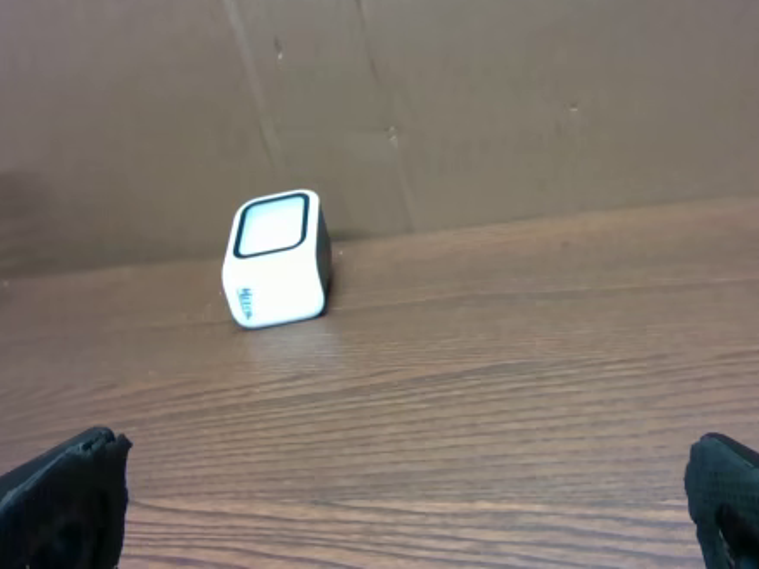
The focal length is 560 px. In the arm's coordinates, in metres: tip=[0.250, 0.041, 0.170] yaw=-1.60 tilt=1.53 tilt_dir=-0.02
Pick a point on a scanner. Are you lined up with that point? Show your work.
Scanner: at (275, 258)
Where the gripper would land if it went straight down: below the image
Error right in the image ≈ -0.160 m
Error up in the image ≈ 0.381 m
Image right, in the arm's axes = (cos(yaw), sin(yaw)) = (cos(-1.60), sin(-1.60)) = (-0.029, -1.000)
Image up, in the arm's axes = (-sin(yaw), cos(yaw)) = (1.000, -0.029)
Move = error right × image right + error up × image up = -0.160 × (-0.029, -1.000) + 0.381 × (1.000, -0.029) = (0.386, 0.149) m
Target = tip + move = (0.250, 0.041) + (0.386, 0.149) = (0.636, 0.190) m
Distance to move = √(0.386² + 0.149²) = 0.414 m
Lined up (within 0.02 m)? 0.414 ≥ 0.02, so no
